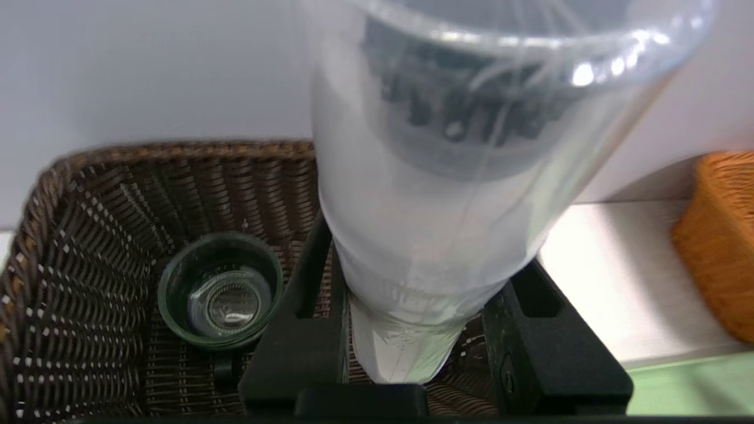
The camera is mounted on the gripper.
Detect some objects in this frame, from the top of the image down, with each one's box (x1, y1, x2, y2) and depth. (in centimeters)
1. dark brown wicker basket: [0, 140, 497, 423]; 22.6 cm
2. orange wicker basket: [673, 152, 754, 342]; 33.2 cm
3. green glass cup: [158, 233, 283, 352]; 26.2 cm

